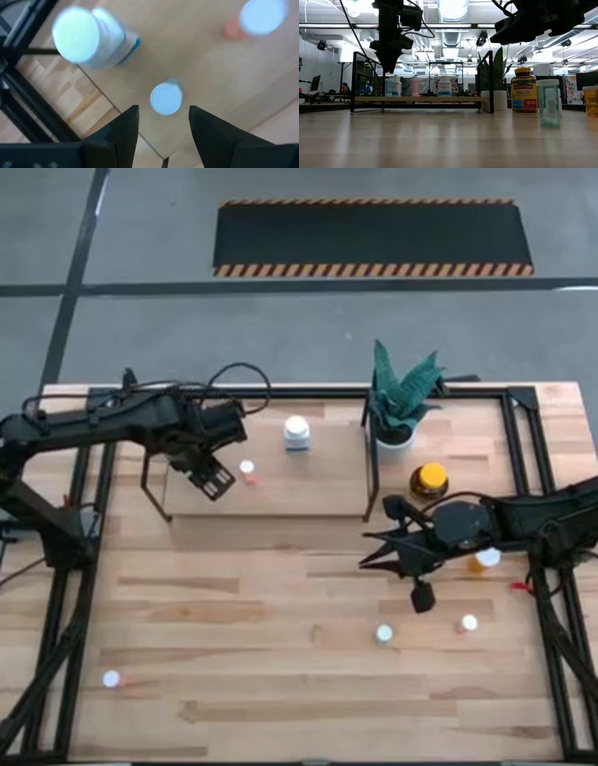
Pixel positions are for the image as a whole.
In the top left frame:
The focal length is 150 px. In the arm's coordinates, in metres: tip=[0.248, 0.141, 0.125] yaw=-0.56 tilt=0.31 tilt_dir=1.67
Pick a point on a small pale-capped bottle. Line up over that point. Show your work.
Small pale-capped bottle: pixel (166, 97)
Going straight down, the gripper lands at: (167, 104)
Error right in the picture ≈ -0.001 m
Error up in the picture ≈ 0.007 m
Picture right, in the arm's axes = (cos(yaw), sin(yaw)) = (cos(-0.56), sin(-0.56)) = (0.847, -0.531)
Picture up, in the arm's axes = (-sin(yaw), cos(yaw)) = (0.531, 0.847)
Move = error right × picture right + error up × picture up = -0.001 × (0.847, -0.531) + 0.007 × (0.531, 0.847) = (0.003, 0.006) m
Goal = tip + move = (0.248, 0.141) + (0.003, 0.006) = (0.251, 0.147) m
Distance to move = √(0.003² + 0.006²) = 0.007 m
Lined up already (within 0.02 m)? 0.007 < 0.02, so yes
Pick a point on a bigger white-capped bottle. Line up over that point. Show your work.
Bigger white-capped bottle: pixel (91, 38)
Going straight down, the gripper lands at: (167, 104)
Error right in the picture ≈ -0.053 m
Error up in the picture ≈ 0.053 m
Picture right, in the arm's axes = (cos(yaw), sin(yaw)) = (cos(-0.56), sin(-0.56)) = (0.847, -0.531)
Picture up, in the arm's axes = (-sin(yaw), cos(yaw)) = (0.531, 0.847)
Move = error right × picture right + error up × picture up = -0.053 × (0.847, -0.531) + 0.053 × (0.531, 0.847) = (-0.017, 0.073) m
Goal = tip + move = (0.248, 0.141) + (-0.017, 0.073) = (0.231, 0.214) m
Distance to move = √((-0.017)² + 0.073²) = 0.075 m
Lined up already (within 0.02 m)? 0.075 ≥ 0.02, so no
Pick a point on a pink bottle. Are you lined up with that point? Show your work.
Pink bottle: pixel (255, 21)
Going straight down, the gripper lands at: (167, 104)
Error right in the picture ≈ 0.063 m
Error up in the picture ≈ 0.065 m
Picture right, in the arm's axes = (cos(yaw), sin(yaw)) = (cos(-0.56), sin(-0.56)) = (0.847, -0.531)
Picture up, in the arm's axes = (-sin(yaw), cos(yaw)) = (0.531, 0.847)
Move = error right × picture right + error up × picture up = 0.063 × (0.847, -0.531) + 0.065 × (0.531, 0.847) = (0.088, 0.022) m
Goal = tip + move = (0.248, 0.141) + (0.088, 0.022) = (0.336, 0.163) m
Distance to move = √(0.088² + 0.022²) = 0.091 m
Lined up (within 0.02 m)? 0.091 ≥ 0.02, so no
